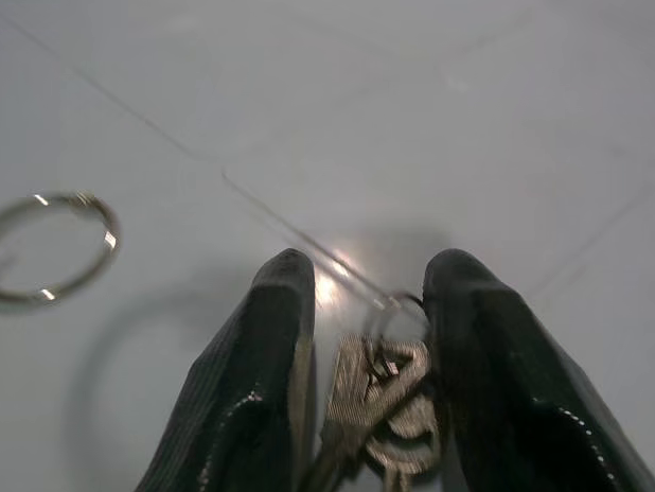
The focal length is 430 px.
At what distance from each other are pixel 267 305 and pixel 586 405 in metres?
0.05

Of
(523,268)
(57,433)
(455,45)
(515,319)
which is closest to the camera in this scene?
(515,319)

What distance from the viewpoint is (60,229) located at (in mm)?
129

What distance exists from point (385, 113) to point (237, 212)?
0.07m

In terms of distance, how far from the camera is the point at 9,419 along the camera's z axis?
9.5 cm

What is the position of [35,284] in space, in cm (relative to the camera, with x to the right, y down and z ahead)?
(-7.9, 1.1, 11.7)

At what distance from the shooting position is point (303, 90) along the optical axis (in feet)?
0.59

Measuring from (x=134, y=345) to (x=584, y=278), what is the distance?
120 millimetres

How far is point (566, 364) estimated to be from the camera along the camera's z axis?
2.51 inches

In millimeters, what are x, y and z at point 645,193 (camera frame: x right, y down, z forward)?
(105, -17, 140)

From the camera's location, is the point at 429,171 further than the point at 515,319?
Yes

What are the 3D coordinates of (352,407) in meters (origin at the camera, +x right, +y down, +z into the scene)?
(0.005, 0.035, 0.092)

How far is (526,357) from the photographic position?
2.49 inches

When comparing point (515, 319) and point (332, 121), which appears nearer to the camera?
point (515, 319)

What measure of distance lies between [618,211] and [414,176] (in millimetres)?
65

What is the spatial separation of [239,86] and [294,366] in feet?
0.48

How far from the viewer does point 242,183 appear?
0.14 m

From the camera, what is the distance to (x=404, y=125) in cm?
16.5

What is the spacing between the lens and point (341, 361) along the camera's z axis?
9.9 cm

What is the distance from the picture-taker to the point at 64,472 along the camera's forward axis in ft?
0.29

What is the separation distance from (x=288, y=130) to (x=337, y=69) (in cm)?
5.1

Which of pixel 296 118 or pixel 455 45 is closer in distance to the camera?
pixel 296 118

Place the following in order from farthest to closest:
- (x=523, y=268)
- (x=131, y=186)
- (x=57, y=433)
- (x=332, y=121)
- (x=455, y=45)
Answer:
1. (x=455, y=45)
2. (x=332, y=121)
3. (x=131, y=186)
4. (x=523, y=268)
5. (x=57, y=433)
